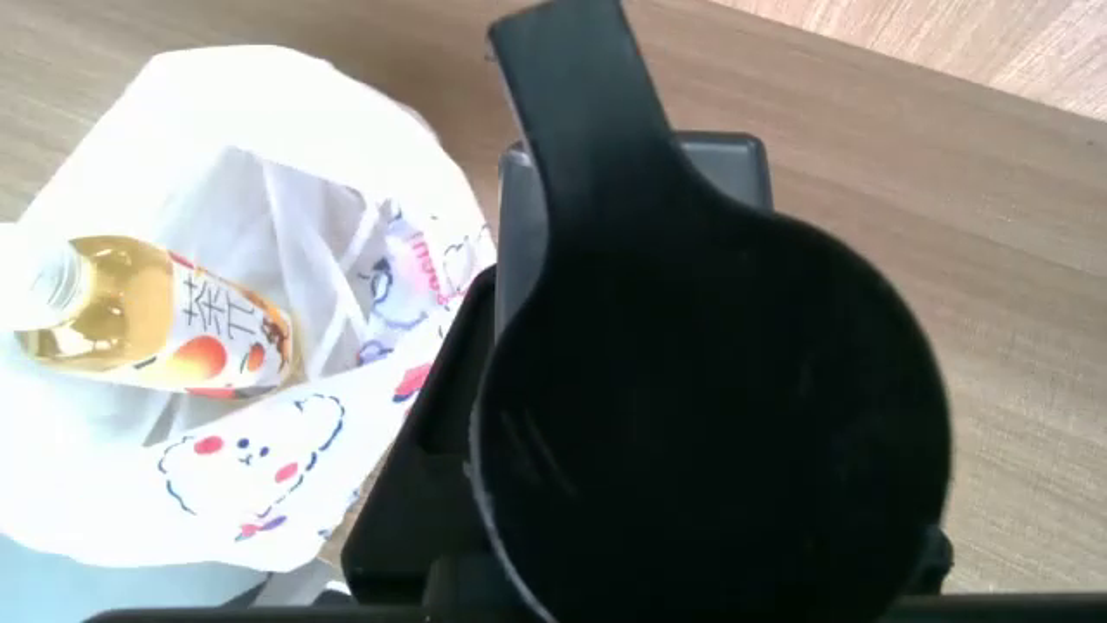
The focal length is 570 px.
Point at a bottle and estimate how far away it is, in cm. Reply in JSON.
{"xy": [121, 314], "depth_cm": 25.0}
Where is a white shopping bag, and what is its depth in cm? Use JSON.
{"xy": [301, 231], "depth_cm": 39.7}
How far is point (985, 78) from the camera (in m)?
0.383
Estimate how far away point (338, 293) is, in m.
0.386
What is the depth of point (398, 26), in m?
0.468
